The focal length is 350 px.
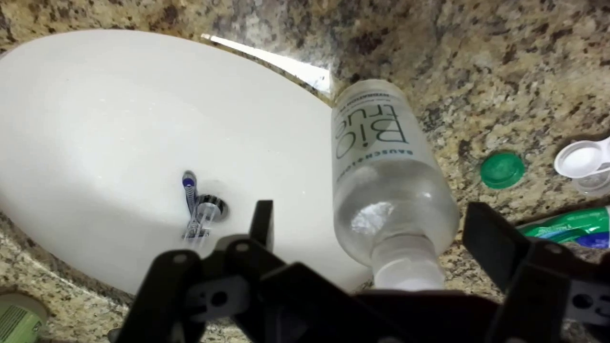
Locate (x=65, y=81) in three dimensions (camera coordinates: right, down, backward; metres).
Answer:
(-0.200, -0.076, -0.294)

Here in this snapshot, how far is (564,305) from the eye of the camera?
0.084 meters

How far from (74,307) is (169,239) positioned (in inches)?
5.64

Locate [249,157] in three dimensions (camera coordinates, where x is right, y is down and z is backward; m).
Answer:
(-0.071, -0.018, -0.449)

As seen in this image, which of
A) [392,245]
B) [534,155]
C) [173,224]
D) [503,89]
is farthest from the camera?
[173,224]

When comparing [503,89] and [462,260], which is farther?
[462,260]

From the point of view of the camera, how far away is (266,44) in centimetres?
24.5

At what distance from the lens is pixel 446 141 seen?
0.277 meters

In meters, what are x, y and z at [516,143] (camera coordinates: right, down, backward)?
(0.164, -0.022, -0.273)

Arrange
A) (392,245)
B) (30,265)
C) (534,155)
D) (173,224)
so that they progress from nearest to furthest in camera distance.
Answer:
1. (392,245)
2. (534,155)
3. (30,265)
4. (173,224)

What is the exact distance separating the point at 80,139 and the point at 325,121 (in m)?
0.295

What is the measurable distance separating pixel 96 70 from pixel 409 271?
0.296 m

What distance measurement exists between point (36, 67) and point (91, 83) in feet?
0.146

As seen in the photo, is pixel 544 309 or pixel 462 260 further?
pixel 462 260

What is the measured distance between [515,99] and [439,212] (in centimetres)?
15.5

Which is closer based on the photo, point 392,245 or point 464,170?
point 392,245

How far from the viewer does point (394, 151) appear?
0.167 metres

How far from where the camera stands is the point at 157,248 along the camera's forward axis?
0.514 meters

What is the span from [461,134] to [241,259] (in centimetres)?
22.4

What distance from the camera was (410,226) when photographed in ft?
0.491

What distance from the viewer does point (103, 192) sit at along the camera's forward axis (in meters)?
0.476

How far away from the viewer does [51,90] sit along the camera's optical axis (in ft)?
0.978

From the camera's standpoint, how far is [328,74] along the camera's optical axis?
25.4cm
